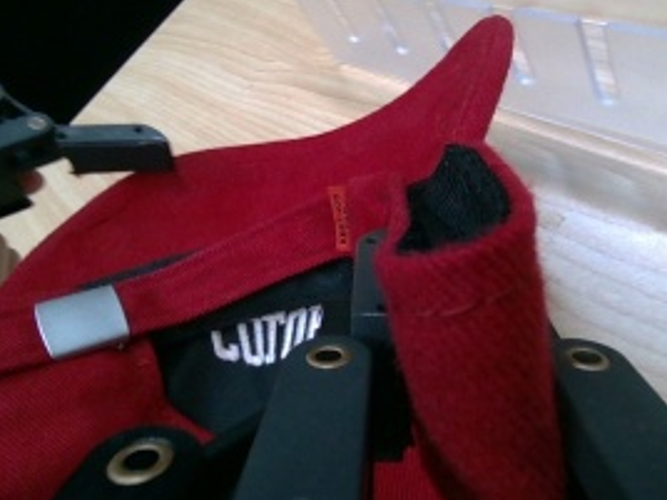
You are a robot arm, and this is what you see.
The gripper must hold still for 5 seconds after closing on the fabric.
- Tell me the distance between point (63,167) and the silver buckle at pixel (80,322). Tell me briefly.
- Estimated: 0.354m.
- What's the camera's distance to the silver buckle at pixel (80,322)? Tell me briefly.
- About 0.163m.
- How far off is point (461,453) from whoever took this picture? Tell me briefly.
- Roughly 0.066m.
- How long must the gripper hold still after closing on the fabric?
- It must hold still for 5 seconds.
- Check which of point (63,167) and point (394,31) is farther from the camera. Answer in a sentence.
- Point (63,167) is the farther one.
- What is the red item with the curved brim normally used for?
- It is normally worn on the head, for example to shade the face from the sun.
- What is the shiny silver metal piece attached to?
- The red fabric strap
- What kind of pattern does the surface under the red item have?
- It has a light wood-grain pattern.
